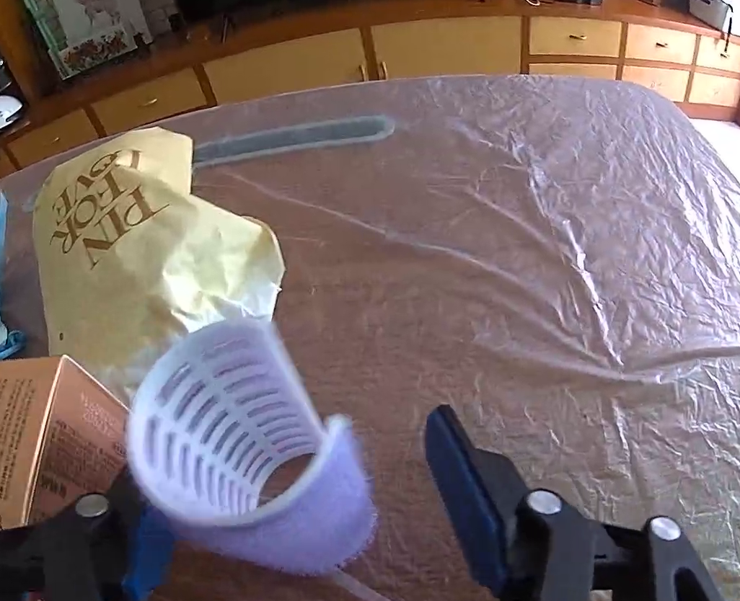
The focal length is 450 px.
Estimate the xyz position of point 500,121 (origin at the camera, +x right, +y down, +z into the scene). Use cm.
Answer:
(7.8, -10.4, 23.7)

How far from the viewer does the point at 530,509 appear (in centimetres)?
7.8

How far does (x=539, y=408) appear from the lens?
0.133 meters

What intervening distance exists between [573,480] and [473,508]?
0.177 feet

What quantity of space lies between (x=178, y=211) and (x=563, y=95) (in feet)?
0.823

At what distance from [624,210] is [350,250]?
0.133 m

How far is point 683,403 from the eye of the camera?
0.411 feet

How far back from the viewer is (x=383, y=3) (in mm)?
1343

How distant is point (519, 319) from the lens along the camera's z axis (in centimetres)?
15.5

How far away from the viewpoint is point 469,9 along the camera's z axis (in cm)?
126.9

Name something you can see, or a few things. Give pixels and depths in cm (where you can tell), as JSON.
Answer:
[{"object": "purple hair roller", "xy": [247, 444]}, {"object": "round table", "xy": [592, 273], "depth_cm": 16.4}, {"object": "carton", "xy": [8, 439], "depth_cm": 7.9}]

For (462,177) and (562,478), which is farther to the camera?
(462,177)

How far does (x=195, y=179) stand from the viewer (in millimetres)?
234

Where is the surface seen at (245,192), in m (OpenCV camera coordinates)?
(-0.064, -0.056, 0.219)

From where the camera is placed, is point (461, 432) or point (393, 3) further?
point (393, 3)

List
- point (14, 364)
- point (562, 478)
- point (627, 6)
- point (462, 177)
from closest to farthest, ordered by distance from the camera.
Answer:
point (14, 364) → point (562, 478) → point (462, 177) → point (627, 6)

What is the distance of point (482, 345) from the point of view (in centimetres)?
15.0

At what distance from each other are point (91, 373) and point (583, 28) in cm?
185.5
